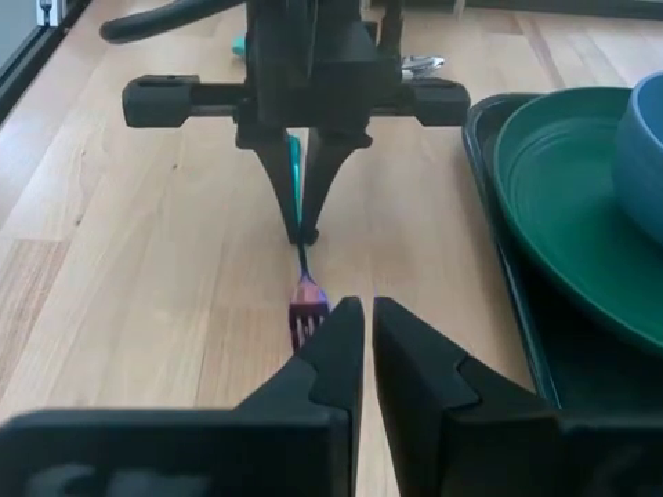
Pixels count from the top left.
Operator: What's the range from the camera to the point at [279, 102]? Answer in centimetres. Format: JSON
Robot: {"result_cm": 20.6}
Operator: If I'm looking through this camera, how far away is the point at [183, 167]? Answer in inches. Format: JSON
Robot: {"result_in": 12.6}
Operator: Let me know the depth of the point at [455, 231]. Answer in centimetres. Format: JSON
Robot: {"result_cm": 30.2}
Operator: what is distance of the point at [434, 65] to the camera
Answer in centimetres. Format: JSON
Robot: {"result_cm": 40.9}
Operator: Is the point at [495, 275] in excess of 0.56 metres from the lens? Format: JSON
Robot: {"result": false}
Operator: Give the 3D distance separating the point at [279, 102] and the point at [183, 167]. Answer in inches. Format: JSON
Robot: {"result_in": 5.6}
